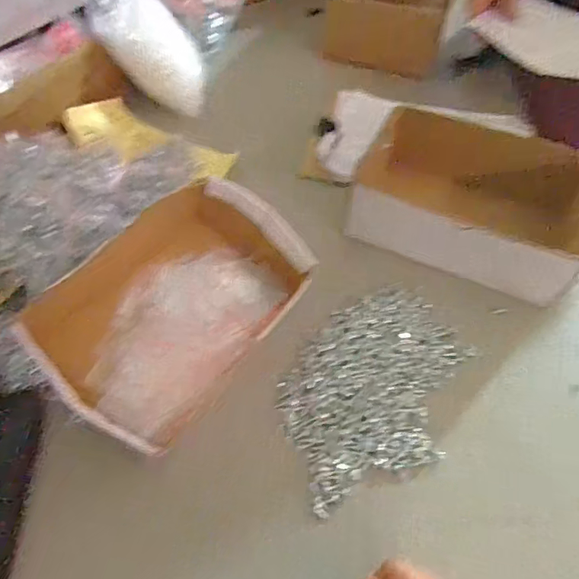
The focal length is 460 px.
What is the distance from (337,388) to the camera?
1.465 feet

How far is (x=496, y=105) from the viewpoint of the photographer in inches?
34.79

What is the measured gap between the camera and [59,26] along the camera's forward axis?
618mm

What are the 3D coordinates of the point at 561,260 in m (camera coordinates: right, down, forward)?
(0.296, -0.032, 0.508)

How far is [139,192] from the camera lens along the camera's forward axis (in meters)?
0.531

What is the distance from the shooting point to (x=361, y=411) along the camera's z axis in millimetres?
440

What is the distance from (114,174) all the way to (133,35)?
291 millimetres

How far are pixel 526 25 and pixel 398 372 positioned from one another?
63.8 centimetres

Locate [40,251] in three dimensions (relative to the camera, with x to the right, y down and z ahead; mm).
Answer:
(-245, -38, 454)

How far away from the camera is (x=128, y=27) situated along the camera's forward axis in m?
0.671

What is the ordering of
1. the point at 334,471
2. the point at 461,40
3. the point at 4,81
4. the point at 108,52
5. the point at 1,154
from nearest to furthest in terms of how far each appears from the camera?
the point at 334,471, the point at 1,154, the point at 4,81, the point at 108,52, the point at 461,40

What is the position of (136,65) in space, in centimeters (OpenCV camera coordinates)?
(-23.1, -33.7, 70.0)

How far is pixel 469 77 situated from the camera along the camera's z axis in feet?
2.921

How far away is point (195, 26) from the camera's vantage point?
0.859m

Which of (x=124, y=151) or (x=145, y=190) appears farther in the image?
(x=124, y=151)

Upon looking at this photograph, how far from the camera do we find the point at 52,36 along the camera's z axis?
62.0 cm

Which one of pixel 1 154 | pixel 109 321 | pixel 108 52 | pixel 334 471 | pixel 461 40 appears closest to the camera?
pixel 334 471

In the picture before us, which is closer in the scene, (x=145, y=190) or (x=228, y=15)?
(x=145, y=190)

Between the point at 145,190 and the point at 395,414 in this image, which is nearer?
the point at 395,414

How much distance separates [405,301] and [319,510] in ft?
0.778

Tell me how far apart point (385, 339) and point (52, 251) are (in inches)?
13.64

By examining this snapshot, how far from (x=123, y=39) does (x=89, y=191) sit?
12.53 inches

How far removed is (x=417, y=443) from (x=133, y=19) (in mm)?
679
